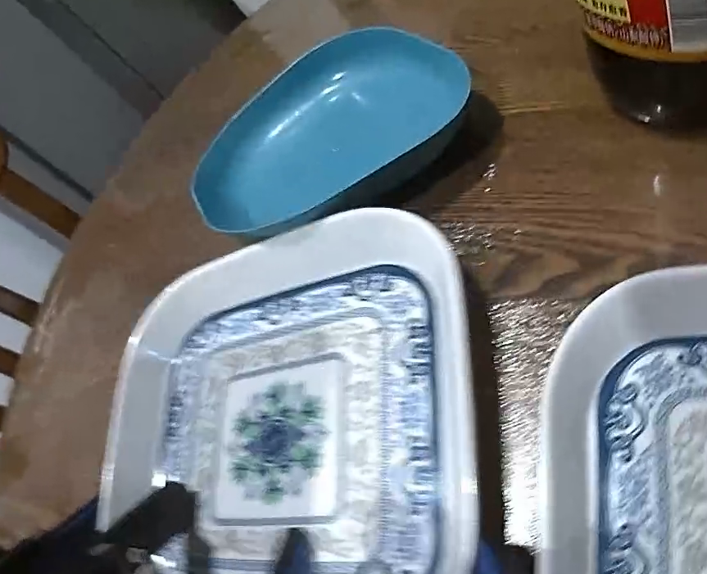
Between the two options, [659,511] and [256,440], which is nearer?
[659,511]

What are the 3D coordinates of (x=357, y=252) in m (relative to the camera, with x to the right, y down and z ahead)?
(0.001, -0.013, 0.184)

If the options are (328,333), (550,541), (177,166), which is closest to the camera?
(550,541)

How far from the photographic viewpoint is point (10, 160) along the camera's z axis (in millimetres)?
1137

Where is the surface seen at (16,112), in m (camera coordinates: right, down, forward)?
(-0.811, -0.482, 0.993)

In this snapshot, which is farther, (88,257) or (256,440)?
(88,257)

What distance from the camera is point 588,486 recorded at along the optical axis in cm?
11.2

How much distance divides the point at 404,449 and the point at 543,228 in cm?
8.8

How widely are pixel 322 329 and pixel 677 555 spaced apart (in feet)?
0.446

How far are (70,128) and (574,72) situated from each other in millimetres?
1186

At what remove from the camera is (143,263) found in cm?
28.2

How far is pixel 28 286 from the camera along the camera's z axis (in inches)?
59.99

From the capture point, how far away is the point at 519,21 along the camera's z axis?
242 millimetres

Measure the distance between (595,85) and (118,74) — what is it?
103.8cm

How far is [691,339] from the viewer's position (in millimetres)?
119

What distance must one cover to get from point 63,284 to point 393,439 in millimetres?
306

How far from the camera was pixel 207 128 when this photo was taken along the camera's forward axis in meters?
0.336

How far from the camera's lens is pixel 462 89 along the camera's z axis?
0.619 feet

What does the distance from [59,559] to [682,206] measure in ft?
0.716

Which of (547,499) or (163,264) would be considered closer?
(547,499)

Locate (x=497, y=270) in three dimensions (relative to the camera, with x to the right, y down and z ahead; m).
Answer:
(0.047, -0.007, 0.163)

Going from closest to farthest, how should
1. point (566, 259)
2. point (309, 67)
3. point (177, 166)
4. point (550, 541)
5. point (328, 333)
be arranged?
point (550, 541)
point (566, 259)
point (328, 333)
point (309, 67)
point (177, 166)

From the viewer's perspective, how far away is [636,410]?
117 millimetres
